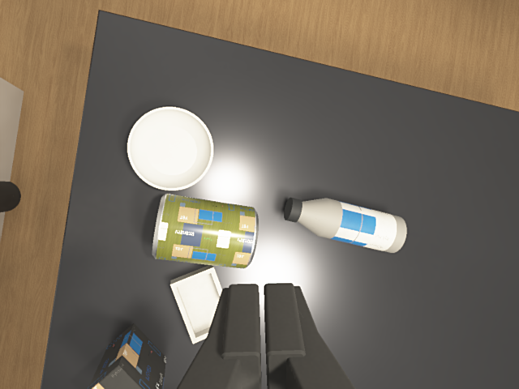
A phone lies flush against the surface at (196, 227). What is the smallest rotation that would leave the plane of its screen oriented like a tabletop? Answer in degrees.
12°
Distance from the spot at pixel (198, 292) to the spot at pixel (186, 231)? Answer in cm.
11.2 cm
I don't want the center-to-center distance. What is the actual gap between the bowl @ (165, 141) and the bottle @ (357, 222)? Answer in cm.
10.8 cm
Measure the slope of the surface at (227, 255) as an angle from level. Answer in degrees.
32°
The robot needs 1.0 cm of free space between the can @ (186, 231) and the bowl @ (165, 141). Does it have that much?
no
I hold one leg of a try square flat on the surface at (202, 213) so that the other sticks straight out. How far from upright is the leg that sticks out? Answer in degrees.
38°
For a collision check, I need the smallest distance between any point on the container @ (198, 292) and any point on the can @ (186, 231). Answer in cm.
1.0 cm
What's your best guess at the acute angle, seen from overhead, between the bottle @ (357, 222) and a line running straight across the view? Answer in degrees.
14°
